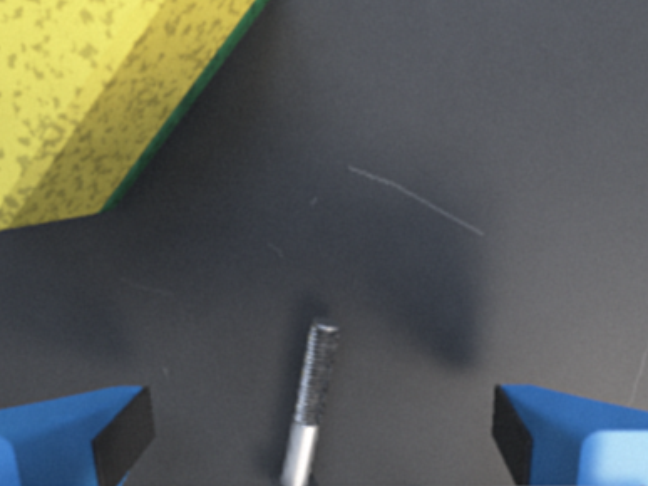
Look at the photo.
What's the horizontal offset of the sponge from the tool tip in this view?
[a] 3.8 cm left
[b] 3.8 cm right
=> [a] 3.8 cm left
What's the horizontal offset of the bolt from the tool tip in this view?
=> 0.4 cm left
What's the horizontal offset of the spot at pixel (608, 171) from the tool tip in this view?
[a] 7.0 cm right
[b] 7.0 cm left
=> [a] 7.0 cm right
